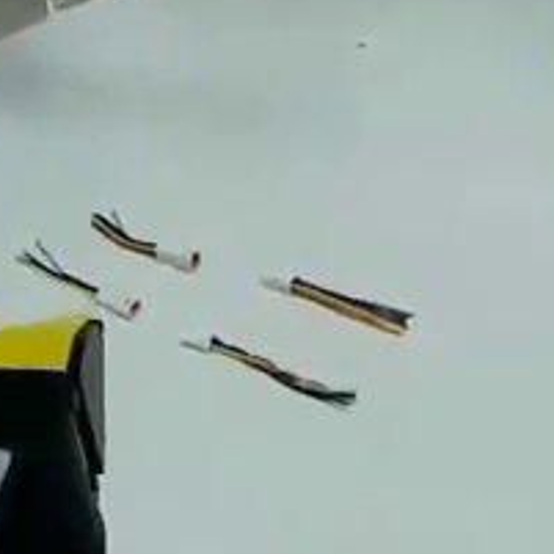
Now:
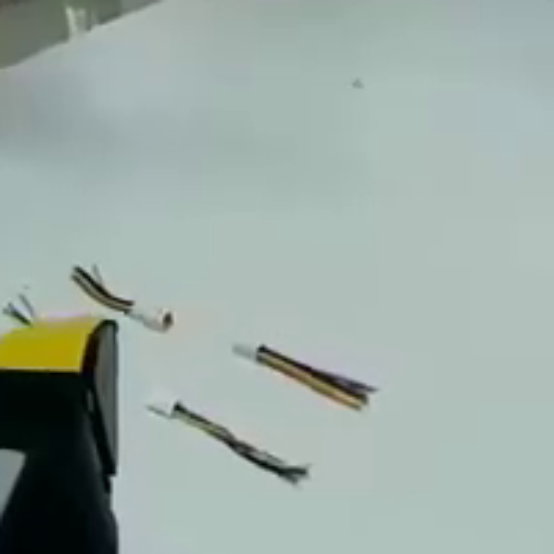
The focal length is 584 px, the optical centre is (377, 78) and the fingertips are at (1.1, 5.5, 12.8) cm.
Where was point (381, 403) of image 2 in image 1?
[416, 331]
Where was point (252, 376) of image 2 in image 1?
[286, 308]
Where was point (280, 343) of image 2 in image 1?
[313, 276]
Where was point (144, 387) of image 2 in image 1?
[176, 324]
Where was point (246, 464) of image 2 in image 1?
[288, 392]
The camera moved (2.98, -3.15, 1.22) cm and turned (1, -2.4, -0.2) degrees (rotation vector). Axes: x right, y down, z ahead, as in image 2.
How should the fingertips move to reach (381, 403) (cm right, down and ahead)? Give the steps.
Match in image 1: (416, 331)
Lens distortion: too large to triangulate
Estimated depth: about 26.0 cm
Right of the camera: about 0.2 cm
Down from the camera: about 16.3 cm
Offset = (right, down, depth) - fingertips = (0.2, 16.3, 26.0) - (1.1, 5.5, 12.8) = (-0.9, 10.8, 13.2) cm
Between the fingers? no
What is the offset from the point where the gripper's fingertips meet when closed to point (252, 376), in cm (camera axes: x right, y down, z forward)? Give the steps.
Match in image 1: (286, 308)
Lens distortion: too large to triangulate
Estimated depth: about 27.5 cm
Right of the camera: about -6.6 cm
Down from the camera: about 15.8 cm
Offset = (right, down, depth) - fingertips = (-6.6, 15.8, 27.5) - (1.1, 5.5, 12.8) = (-7.7, 10.3, 14.7) cm
Between the fingers? no
